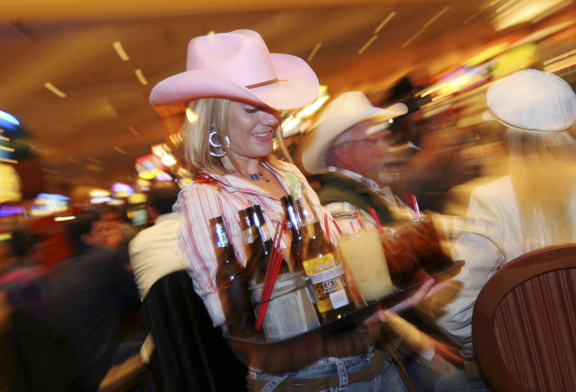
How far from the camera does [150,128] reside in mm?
5809

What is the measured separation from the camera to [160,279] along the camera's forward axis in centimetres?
101

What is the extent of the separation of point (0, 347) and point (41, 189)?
3.66 feet

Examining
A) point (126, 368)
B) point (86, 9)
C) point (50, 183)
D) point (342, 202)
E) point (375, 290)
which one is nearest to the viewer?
point (375, 290)

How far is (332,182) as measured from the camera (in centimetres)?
163

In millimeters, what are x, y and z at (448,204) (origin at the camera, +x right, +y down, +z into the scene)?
(956, 53, 2162)

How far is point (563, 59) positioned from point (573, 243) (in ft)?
12.6

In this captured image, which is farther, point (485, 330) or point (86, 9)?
point (86, 9)

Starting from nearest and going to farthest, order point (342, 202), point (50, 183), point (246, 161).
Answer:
1. point (246, 161)
2. point (342, 202)
3. point (50, 183)

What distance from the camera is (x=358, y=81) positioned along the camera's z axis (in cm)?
465

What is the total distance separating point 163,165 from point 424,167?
3.24 meters

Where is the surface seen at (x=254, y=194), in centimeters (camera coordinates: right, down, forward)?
(-9, 0, 103)

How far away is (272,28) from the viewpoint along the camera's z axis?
3.74 m

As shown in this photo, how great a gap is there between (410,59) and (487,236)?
396 cm

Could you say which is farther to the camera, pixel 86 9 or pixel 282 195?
pixel 86 9

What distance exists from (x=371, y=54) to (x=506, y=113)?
3.70 metres

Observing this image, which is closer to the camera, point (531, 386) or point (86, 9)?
point (531, 386)

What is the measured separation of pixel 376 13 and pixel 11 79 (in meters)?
3.85

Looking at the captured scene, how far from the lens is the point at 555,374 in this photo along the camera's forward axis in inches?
31.9

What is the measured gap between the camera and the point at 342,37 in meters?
4.48

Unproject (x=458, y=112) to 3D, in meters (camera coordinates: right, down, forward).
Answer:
(1.85, -0.91, 3.93)

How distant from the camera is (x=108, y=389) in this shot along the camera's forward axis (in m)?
1.64

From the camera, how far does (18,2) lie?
2.24m
